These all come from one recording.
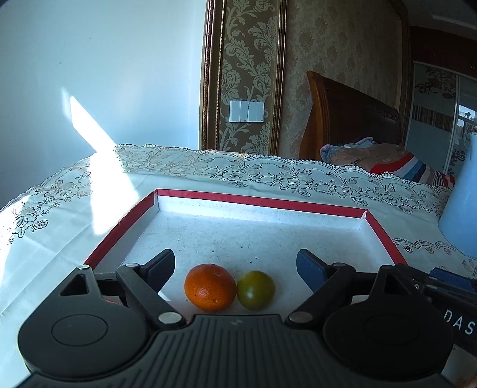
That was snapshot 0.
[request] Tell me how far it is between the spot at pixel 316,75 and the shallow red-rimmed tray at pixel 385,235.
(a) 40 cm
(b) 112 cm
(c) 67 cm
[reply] (b)
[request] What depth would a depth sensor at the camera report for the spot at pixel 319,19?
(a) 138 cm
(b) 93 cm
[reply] (b)
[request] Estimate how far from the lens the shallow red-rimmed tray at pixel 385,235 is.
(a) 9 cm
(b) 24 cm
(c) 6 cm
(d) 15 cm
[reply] (b)
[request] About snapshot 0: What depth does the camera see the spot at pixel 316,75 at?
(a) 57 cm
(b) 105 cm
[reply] (b)
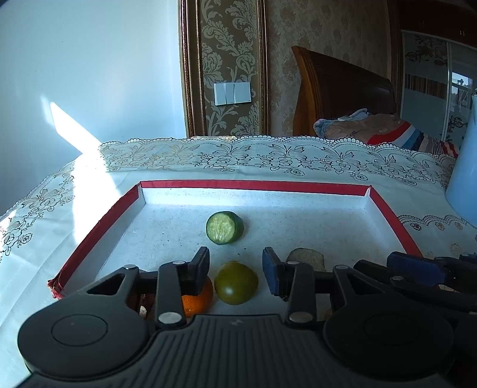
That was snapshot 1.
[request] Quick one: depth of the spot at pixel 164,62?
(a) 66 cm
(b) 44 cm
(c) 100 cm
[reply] (a)
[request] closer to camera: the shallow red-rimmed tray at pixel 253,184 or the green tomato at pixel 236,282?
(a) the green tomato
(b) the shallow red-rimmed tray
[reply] (a)
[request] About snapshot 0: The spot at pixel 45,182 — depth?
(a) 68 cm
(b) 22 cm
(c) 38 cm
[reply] (c)
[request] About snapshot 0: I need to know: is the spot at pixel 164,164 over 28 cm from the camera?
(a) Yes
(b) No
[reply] (a)
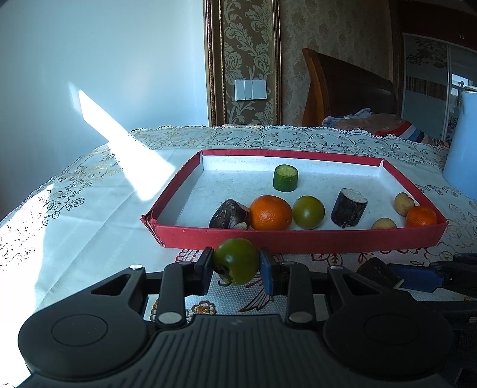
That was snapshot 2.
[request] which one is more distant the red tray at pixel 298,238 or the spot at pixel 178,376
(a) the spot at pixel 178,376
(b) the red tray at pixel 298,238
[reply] (b)
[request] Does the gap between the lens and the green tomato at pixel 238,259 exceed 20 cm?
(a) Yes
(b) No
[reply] (b)
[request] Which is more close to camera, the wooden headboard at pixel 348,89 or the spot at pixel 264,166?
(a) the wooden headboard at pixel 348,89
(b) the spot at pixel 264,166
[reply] (b)
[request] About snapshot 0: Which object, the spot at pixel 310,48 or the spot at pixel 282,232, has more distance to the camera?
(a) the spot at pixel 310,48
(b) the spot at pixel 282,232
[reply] (a)
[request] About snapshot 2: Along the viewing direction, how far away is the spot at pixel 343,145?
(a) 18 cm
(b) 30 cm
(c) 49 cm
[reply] (c)
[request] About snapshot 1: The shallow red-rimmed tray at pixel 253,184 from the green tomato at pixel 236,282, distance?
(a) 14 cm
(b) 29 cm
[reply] (a)
